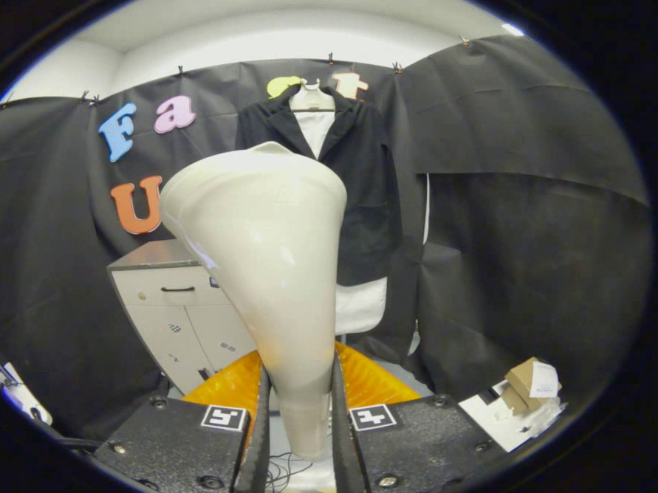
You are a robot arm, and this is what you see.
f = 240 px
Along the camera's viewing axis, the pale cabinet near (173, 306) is 60.2 cm out.
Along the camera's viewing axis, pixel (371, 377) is 9.6 cm out.
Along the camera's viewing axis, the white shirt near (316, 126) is 57.6 cm out.
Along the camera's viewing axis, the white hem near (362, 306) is 72.7 cm out.
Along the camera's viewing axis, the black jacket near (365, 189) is 62.1 cm out.
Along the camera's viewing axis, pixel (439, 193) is 108.2 cm out.
